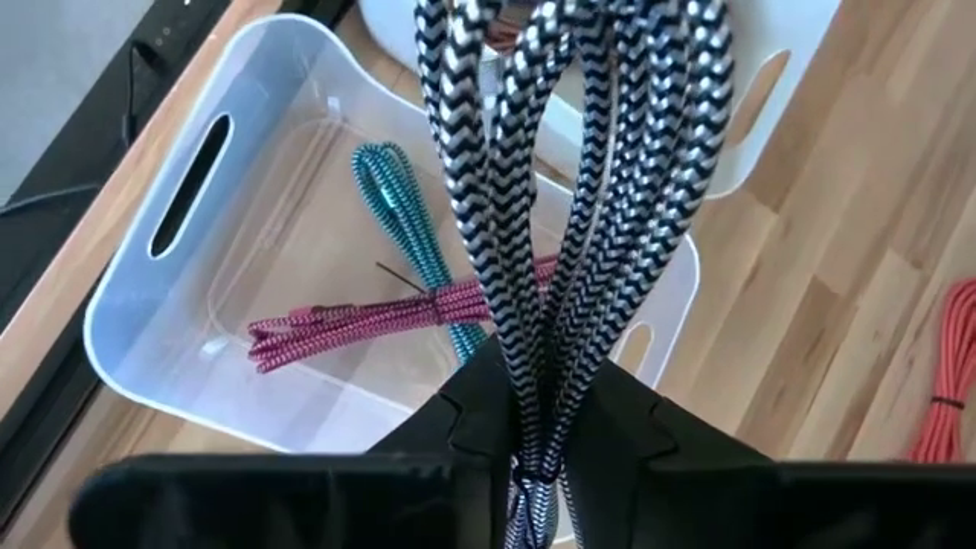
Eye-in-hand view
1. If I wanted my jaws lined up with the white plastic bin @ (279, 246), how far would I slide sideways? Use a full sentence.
For the fingers to line up with the white plastic bin @ (279, 246), the hand should shift 10.8 centimetres left.
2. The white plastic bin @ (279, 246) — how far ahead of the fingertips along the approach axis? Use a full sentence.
The forward offset of the white plastic bin @ (279, 246) from the gripper's fingertips along the approach axis is 12.2 centimetres.
